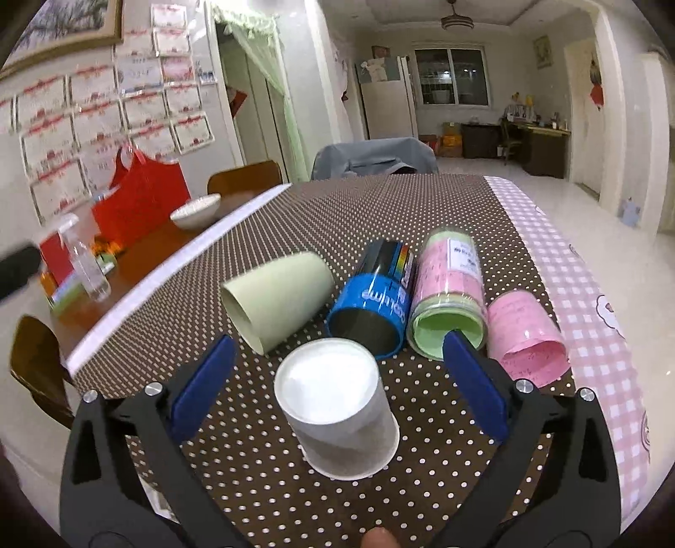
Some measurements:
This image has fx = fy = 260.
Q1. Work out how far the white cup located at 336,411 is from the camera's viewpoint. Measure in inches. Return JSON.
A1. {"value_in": 4.0}

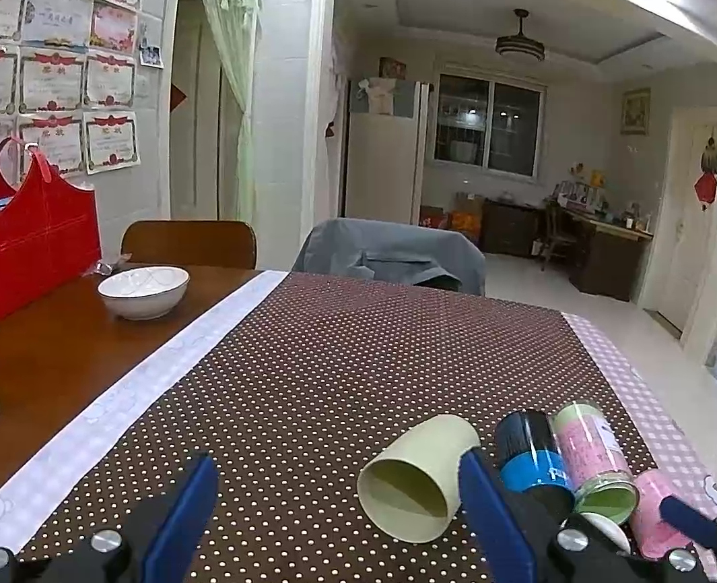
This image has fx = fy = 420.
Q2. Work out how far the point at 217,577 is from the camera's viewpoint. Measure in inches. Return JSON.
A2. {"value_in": 9.1}

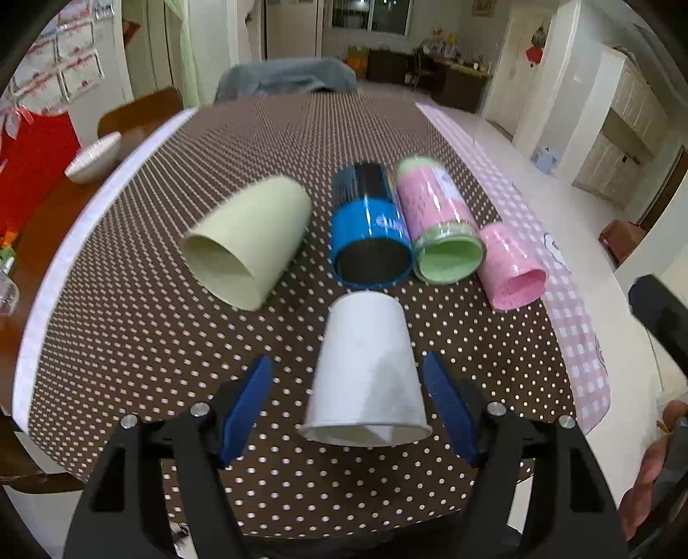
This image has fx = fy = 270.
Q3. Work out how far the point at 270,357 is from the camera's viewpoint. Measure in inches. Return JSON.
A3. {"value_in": 7.4}

